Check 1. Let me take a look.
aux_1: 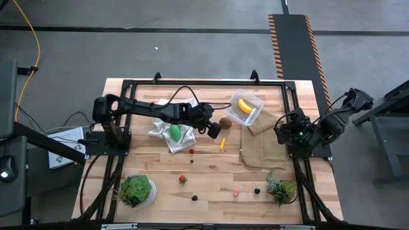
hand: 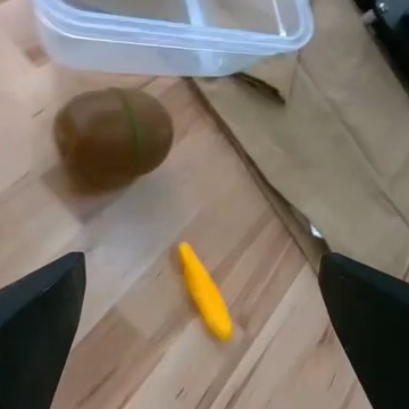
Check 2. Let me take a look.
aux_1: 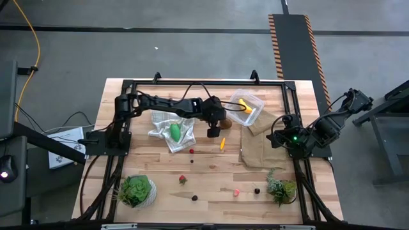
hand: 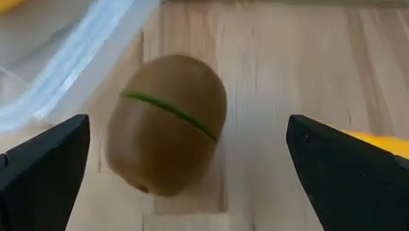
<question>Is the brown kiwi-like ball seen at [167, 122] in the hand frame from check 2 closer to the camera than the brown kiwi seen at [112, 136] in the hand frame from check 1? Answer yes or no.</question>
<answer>yes</answer>
